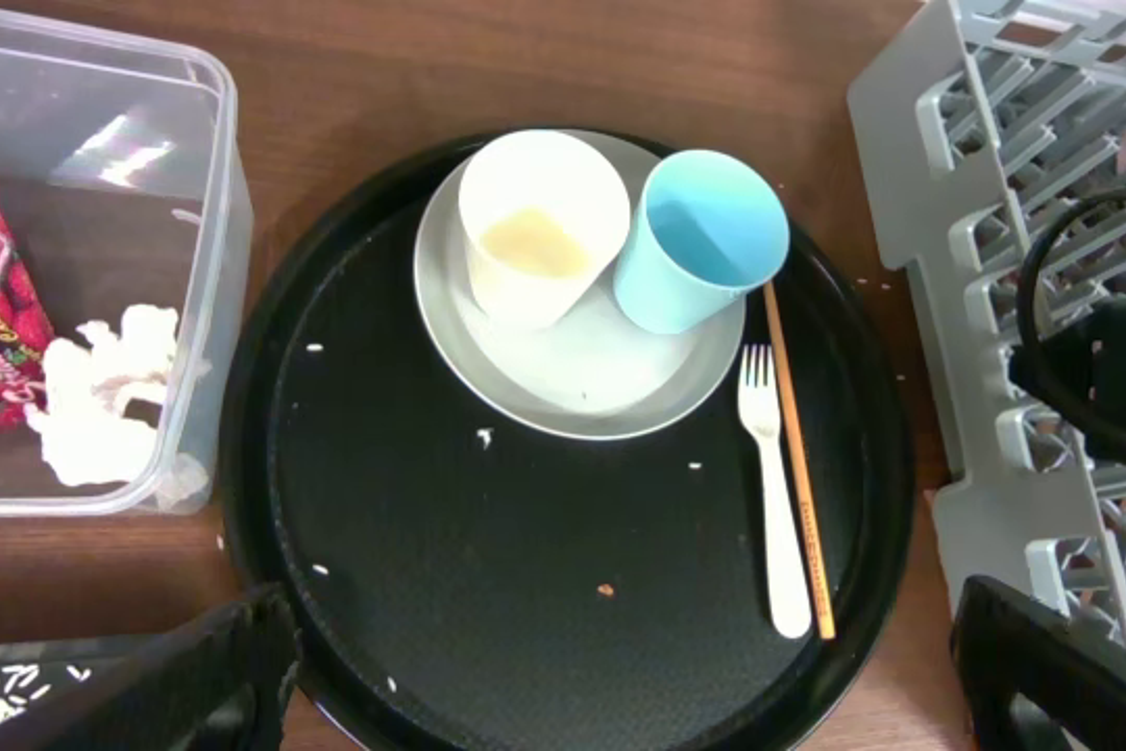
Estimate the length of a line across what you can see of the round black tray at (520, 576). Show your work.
Physical size ≈ 36.5 cm
Edge pixels: (222, 439), (910, 445)
Apparent size = √((910 - 222)² + (445 - 439)²) = 688 px
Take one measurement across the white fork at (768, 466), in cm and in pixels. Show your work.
Physical size ≈ 16.3 cm
Edge pixels: (750, 347), (794, 636)
Apparent size = √((794 - 750)² + (636 - 347)²) = 292 px
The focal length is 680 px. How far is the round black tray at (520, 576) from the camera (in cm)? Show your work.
Depth = focal length · physical size / apparent size = 680 · 36.5 / 688 = 36.1 cm
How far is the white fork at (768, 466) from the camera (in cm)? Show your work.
Depth = focal length · physical size / apparent size = 680 · 16.3 / 292 = 38.0 cm
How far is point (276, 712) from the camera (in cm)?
9.0
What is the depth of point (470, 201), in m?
0.299
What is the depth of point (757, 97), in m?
0.490
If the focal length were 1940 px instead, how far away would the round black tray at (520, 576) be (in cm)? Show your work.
Depth = focal length · physical size / apparent size = 1940 · 36.5 / 688 = 102.9 cm
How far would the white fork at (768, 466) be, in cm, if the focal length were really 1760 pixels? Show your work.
Depth = focal length · physical size / apparent size = 1760 · 16.3 / 292 = 98.2 cm
